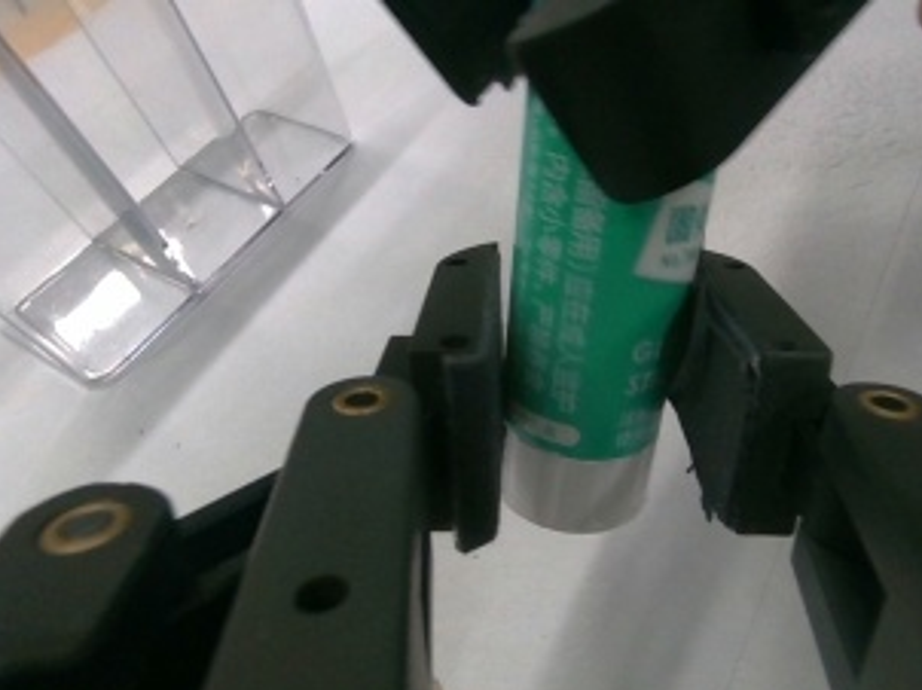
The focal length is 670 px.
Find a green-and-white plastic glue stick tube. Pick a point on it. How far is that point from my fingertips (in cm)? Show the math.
Where the fingertips would meet: at (573, 338), depth ≈ 10.8 cm
Green-and-white plastic glue stick tube: at (602, 257), depth ≈ 8.3 cm
Ahead = object depth - fingertip depth = 8.3 - 10.8 = -2.5 cm
Right of the fingertips ≈ 0.3 cm
Down from the fingertips ≈ -0.9 cm
Total distance = sqrt(ahead^2 + right^2 + down^2) = sqrt((-2.5)^2 + 0.3^2 + (-0.9)^2) = 2.7 cm
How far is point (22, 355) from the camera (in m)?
0.210
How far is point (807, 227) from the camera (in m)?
0.209
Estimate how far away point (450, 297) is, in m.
0.092
